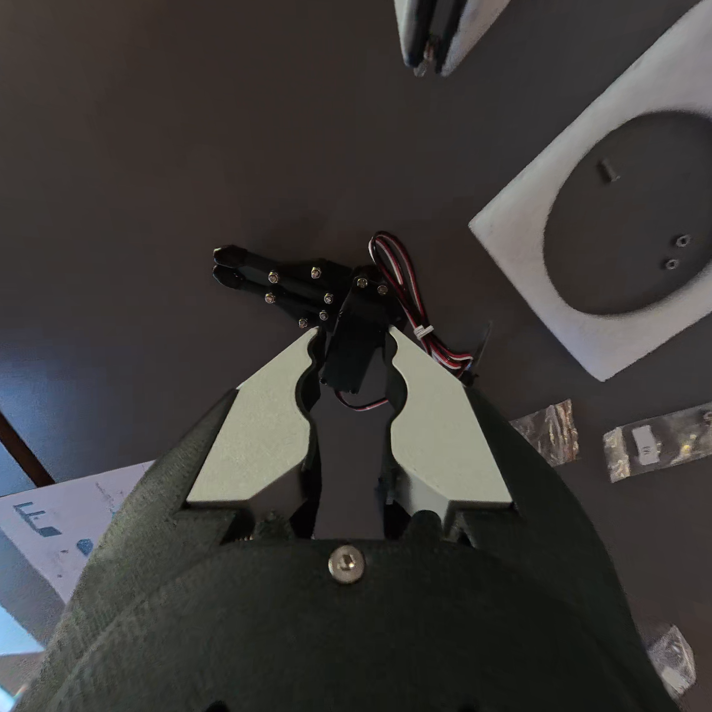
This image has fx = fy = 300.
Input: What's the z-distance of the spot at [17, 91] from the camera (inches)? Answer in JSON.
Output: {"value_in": 6.0}
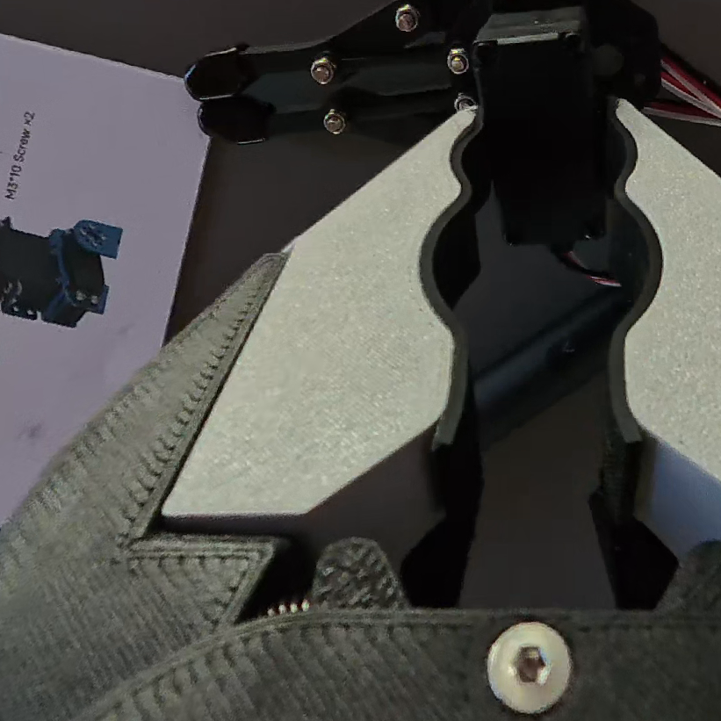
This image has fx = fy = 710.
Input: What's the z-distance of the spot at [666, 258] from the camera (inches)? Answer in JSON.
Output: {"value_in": 3.4}
